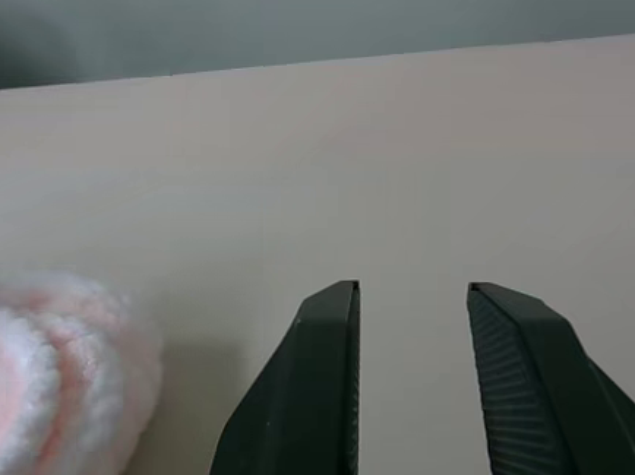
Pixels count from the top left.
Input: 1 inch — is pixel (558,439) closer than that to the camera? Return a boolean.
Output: false
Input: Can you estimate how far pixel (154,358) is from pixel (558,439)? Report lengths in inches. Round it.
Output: 5 inches
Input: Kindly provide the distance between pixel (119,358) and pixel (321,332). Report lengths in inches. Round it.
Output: 4 inches
